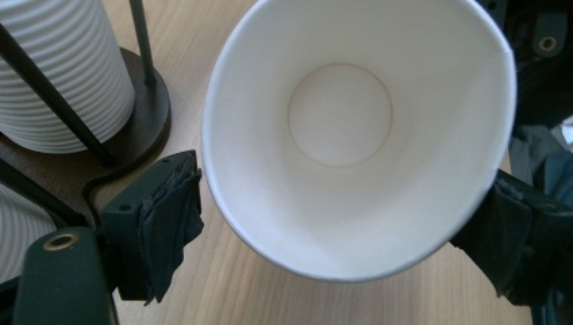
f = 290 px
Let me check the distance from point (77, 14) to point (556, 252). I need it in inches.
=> 6.8 inches
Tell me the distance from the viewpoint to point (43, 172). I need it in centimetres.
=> The camera is 16.5 centimetres from point (43, 172).
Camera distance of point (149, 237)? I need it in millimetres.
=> 65 millimetres or so.
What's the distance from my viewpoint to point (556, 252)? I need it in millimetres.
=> I'd estimate 61 millimetres.
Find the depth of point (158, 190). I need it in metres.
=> Around 0.071 metres.
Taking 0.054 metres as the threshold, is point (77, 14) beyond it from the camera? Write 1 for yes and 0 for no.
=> 1
